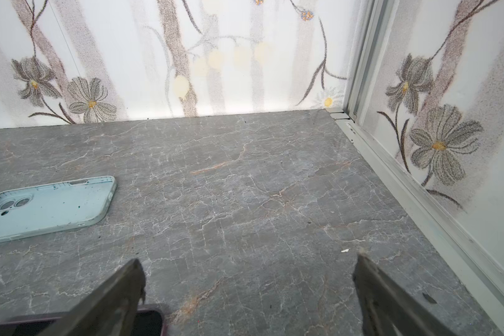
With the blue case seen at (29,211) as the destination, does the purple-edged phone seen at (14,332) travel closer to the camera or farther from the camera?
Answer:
Farther
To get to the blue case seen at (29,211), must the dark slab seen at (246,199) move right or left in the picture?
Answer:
Left
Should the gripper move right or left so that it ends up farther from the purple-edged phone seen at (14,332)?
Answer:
Right
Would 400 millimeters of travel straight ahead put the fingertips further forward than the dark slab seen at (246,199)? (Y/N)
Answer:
Y
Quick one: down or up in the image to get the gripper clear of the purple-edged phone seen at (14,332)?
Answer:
Up
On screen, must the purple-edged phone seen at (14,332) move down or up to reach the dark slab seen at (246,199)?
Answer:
Up
